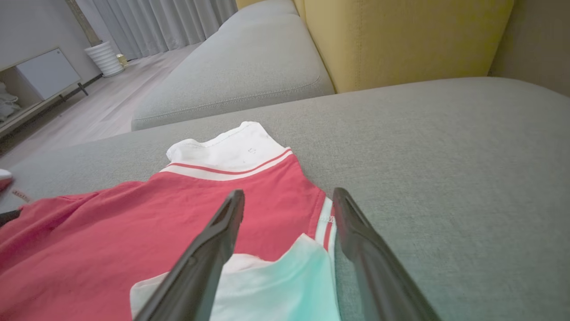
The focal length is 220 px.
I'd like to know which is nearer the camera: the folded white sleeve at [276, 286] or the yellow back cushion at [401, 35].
the folded white sleeve
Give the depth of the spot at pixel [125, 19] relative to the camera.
306.6 centimeters
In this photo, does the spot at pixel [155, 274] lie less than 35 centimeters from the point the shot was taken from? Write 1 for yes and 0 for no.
1
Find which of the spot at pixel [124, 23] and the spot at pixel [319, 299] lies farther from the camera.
the spot at pixel [124, 23]
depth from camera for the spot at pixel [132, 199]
21.7 centimeters
